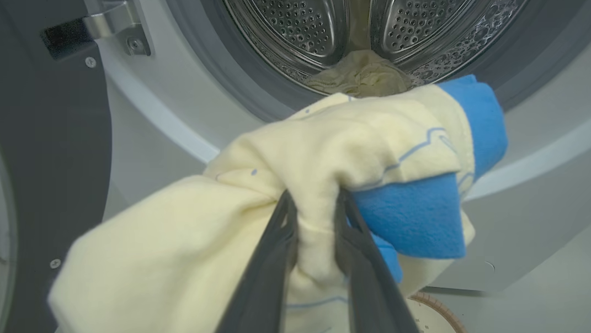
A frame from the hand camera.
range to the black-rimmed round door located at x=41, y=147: 17.5 centimetres
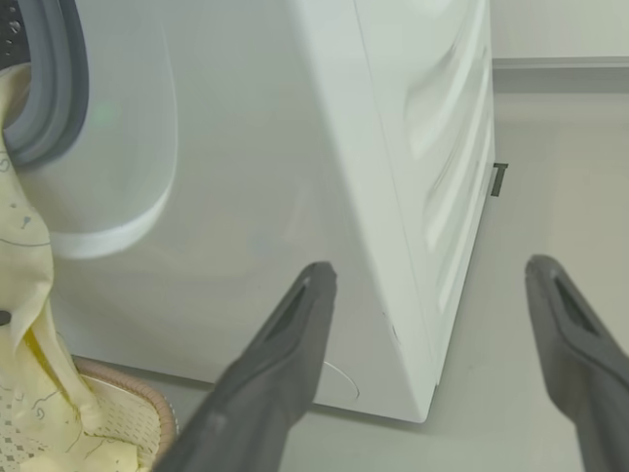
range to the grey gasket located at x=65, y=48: 28.8 centimetres
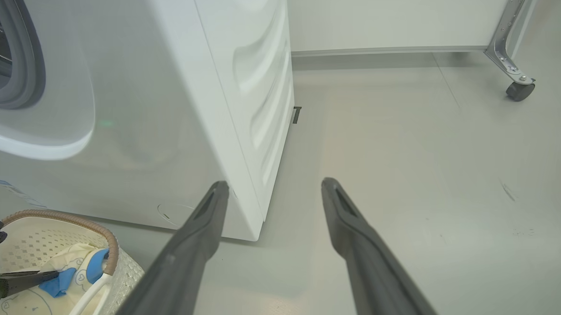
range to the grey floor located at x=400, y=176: 48.9 centimetres
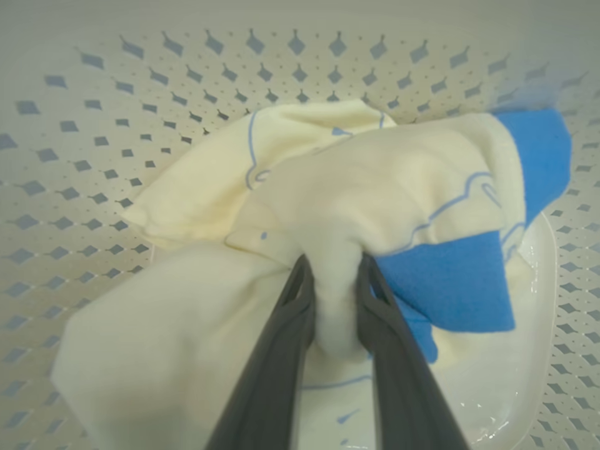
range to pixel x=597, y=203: 11.5 centimetres
